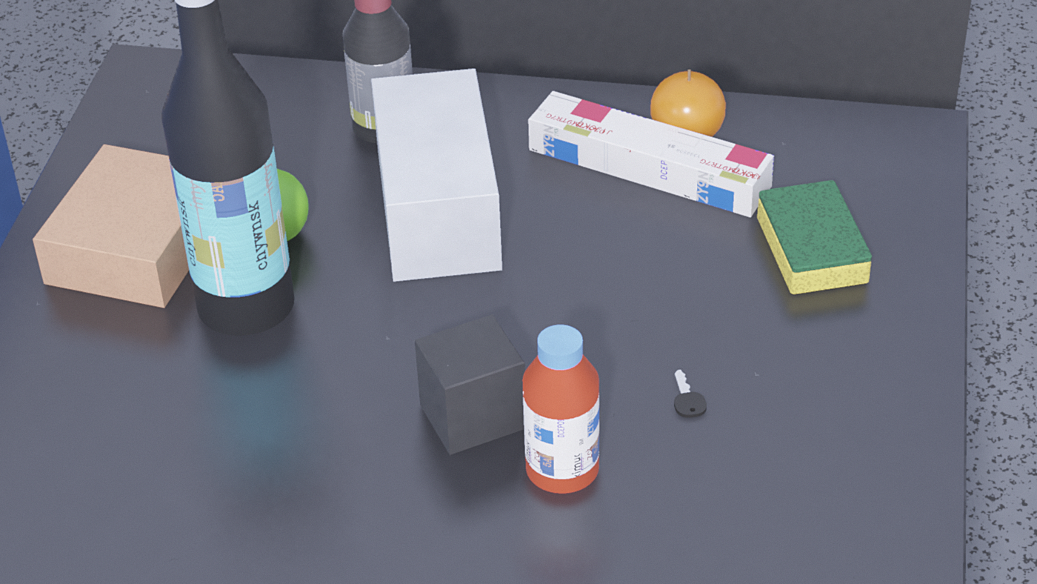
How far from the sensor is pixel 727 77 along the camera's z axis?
206.2 cm

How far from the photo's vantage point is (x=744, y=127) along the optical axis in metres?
1.70

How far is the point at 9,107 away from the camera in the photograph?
2758mm

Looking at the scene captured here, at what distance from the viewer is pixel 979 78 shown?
9.008 ft

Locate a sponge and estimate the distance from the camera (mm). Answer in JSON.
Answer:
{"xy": [813, 237], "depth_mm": 1544}

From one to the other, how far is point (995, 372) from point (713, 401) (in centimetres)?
95.8

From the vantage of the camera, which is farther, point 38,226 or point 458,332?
point 38,226

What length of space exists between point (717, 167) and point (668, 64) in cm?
48.0

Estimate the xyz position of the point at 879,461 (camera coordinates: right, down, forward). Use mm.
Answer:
(255, 120, 1406)

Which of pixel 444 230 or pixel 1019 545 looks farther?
pixel 1019 545

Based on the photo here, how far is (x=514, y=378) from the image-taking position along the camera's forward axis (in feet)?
4.59

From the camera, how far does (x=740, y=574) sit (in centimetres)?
133.4

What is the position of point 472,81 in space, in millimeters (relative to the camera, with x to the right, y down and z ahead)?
(-37, -172, 1625)

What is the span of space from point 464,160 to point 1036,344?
3.444 feet

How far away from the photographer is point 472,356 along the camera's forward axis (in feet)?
4.59

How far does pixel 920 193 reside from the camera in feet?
5.33

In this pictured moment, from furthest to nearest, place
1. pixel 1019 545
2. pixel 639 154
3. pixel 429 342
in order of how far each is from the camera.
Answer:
pixel 1019 545
pixel 639 154
pixel 429 342

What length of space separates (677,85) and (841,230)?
199 mm
